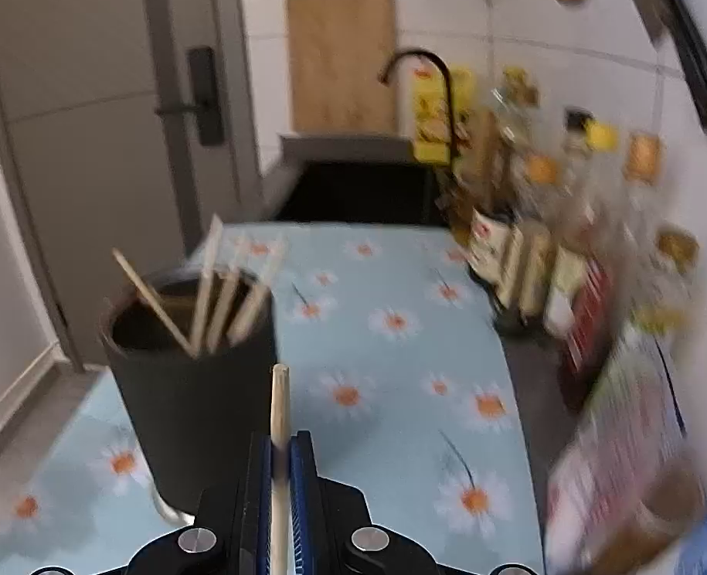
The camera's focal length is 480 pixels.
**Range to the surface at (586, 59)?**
0.492 metres

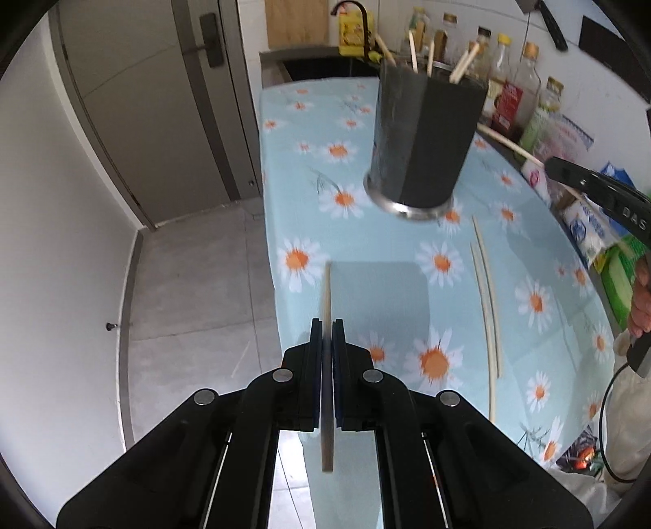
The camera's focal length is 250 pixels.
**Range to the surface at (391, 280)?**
0.232 metres

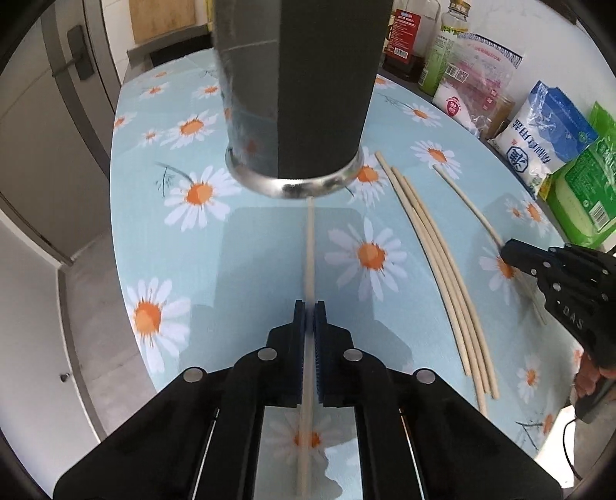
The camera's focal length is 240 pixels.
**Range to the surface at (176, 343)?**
0.115 metres

